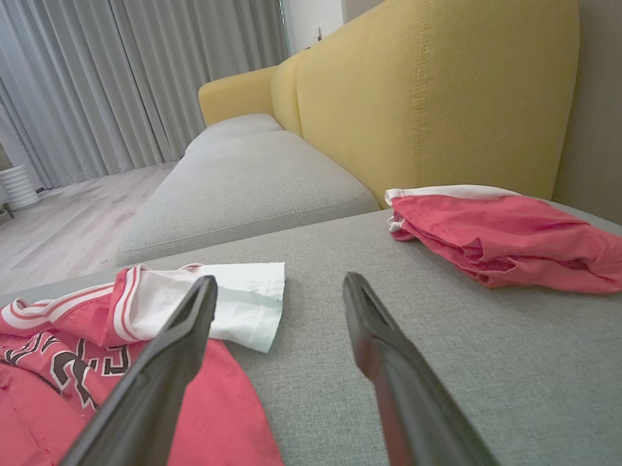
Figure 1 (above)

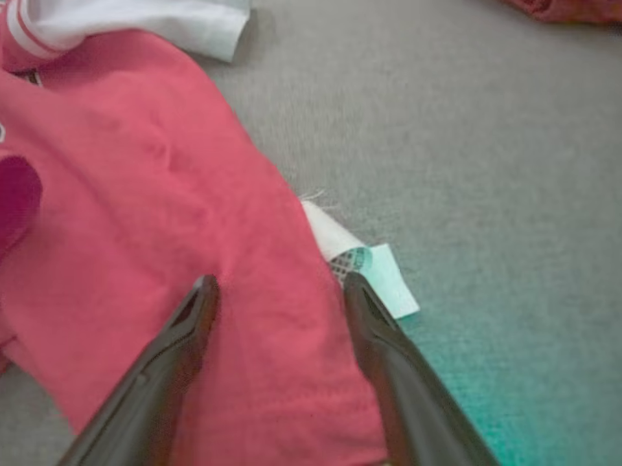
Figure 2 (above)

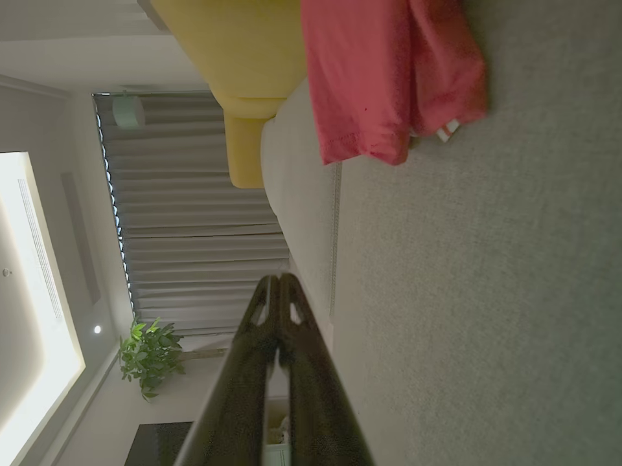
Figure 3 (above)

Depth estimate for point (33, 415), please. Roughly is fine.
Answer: 2.2 m.
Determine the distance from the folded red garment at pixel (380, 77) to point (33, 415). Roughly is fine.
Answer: 3.5 m.
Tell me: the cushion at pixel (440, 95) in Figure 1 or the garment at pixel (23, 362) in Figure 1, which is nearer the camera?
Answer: The garment.
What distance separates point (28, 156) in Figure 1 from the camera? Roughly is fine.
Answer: 3.1 m.
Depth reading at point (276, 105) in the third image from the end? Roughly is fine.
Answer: 2.3 m.
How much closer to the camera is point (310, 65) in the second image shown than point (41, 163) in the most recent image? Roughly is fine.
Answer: 2.5 m.
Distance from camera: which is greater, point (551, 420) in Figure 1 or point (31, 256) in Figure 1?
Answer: Point (31, 256) in Figure 1.
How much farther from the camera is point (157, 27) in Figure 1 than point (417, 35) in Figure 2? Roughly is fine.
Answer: 2.8 m.
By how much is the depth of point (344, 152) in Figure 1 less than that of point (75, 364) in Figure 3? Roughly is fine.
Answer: 2.0 m.
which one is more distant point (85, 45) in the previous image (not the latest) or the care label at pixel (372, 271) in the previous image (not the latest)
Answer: Point (85, 45) in the previous image (not the latest).
